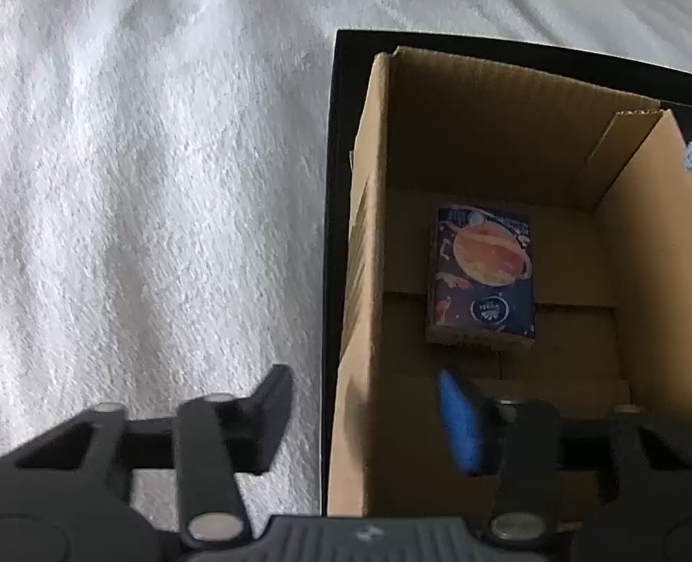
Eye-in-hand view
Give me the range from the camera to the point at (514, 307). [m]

0.220 m.

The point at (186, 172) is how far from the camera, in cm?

29.1 cm.

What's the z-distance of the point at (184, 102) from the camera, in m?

0.318 m.

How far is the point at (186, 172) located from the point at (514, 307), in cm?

19.8 cm.

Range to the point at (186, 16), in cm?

36.2 cm.

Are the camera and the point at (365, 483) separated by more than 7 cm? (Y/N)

Y.

